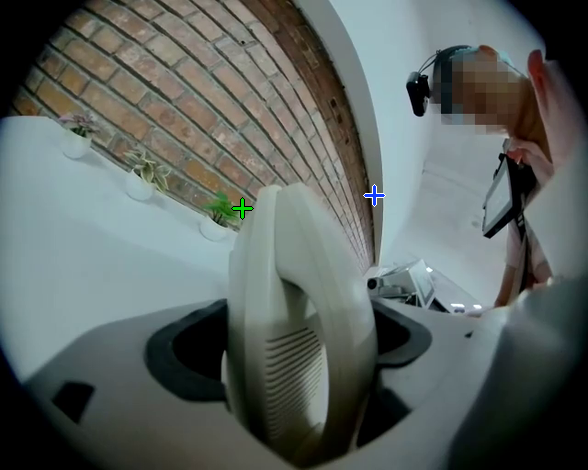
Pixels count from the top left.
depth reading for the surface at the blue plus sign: 0.862 m
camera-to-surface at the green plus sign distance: 0.428 m
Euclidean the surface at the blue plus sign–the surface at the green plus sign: 0.861 m
